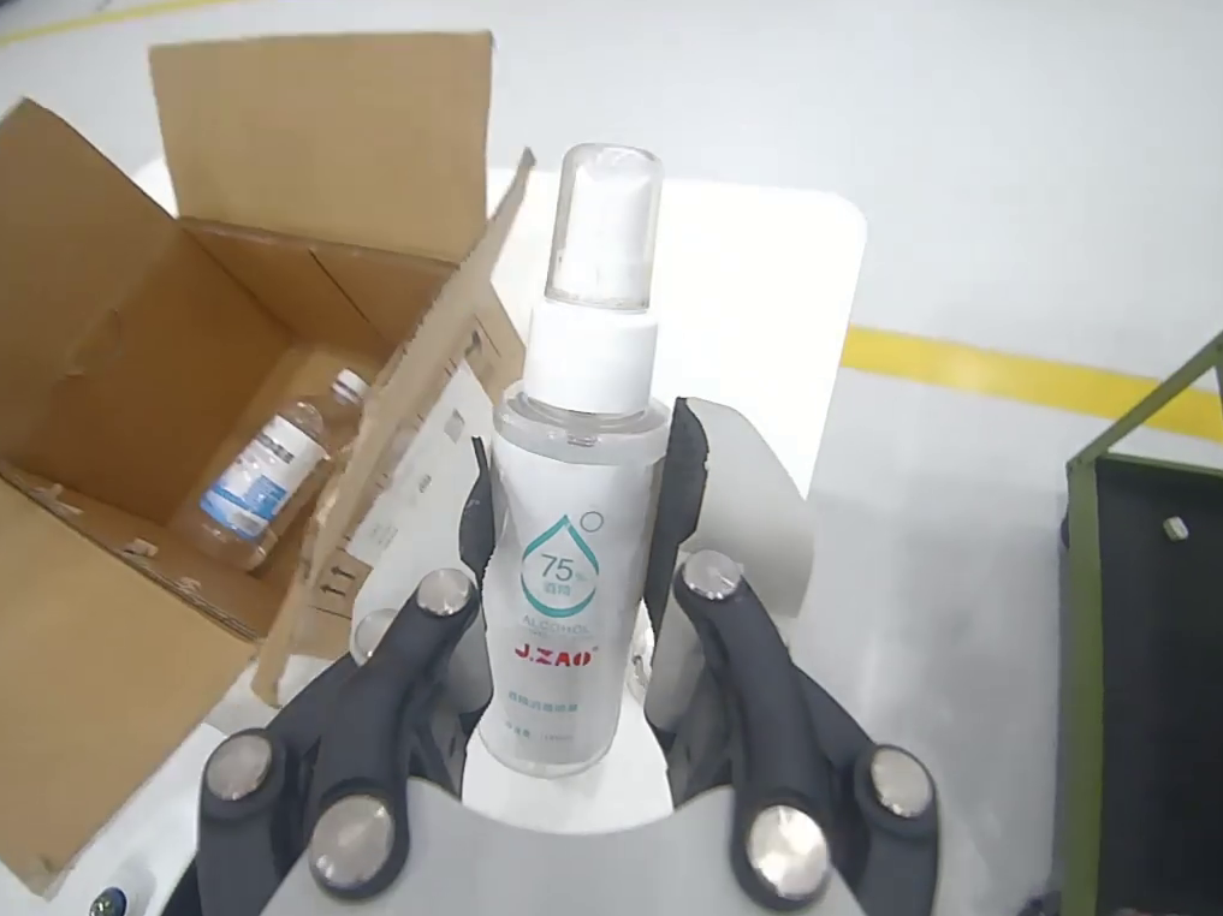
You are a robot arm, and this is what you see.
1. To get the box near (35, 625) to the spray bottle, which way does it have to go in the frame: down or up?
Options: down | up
up
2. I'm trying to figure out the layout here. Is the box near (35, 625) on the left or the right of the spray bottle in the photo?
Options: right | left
left
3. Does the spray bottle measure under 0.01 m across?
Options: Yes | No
No
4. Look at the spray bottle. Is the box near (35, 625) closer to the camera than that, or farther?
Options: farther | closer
farther
